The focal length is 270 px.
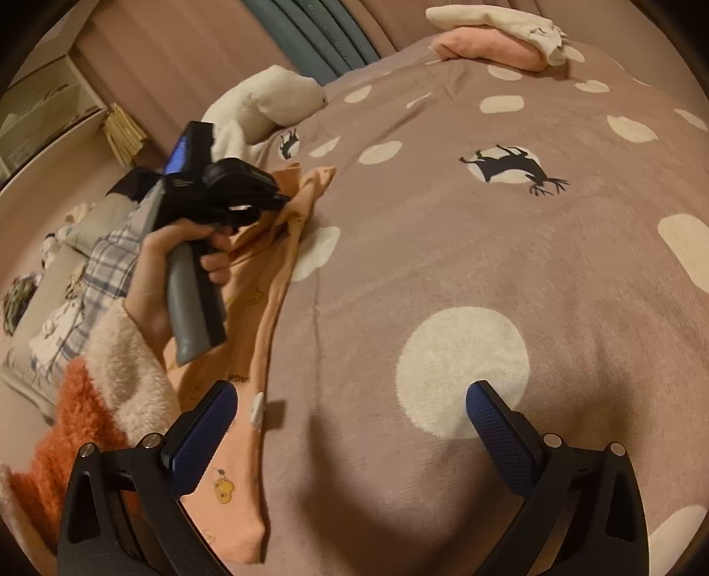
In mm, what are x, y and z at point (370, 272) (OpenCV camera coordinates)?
(11, -23, 188)

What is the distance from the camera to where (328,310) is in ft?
0.62

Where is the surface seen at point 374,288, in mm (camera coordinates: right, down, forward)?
(13, -11, 177)

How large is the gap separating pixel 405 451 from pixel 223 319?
14.3cm

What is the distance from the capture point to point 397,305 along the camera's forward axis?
159 mm

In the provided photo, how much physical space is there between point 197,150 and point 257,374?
185mm

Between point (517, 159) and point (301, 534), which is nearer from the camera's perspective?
point (301, 534)

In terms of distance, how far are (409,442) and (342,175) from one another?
31.5 centimetres

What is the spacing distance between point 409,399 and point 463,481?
4.7 centimetres

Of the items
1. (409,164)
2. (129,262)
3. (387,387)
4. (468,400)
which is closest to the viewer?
(468,400)

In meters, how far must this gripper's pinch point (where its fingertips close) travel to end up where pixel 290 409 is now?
0.05

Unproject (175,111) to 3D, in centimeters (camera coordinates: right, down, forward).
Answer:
(-103.1, -111.9, 103.0)

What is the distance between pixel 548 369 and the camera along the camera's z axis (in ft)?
0.31

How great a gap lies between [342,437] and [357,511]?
0.04 metres

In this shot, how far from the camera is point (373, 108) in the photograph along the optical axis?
422mm

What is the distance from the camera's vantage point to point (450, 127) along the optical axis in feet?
0.90

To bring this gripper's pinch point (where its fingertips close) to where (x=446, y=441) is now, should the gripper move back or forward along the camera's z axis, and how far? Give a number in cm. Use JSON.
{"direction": "back", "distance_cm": 2.8}

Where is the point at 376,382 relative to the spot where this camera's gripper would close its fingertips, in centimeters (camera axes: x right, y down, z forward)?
(1.0, 0.3, 0.8)

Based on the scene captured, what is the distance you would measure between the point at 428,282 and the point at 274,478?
0.481 ft

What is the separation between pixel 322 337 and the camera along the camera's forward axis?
0.579 ft

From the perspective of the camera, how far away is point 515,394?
9.7 centimetres

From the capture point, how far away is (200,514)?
13.0 cm

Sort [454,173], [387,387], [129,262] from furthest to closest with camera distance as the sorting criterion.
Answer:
1. [129,262]
2. [454,173]
3. [387,387]

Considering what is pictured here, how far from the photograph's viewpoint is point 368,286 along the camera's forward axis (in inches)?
7.14

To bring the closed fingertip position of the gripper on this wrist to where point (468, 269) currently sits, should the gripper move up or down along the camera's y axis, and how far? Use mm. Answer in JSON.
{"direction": "up", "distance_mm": 57}

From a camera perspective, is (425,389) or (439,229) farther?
(439,229)

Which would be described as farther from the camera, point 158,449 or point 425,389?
point 425,389
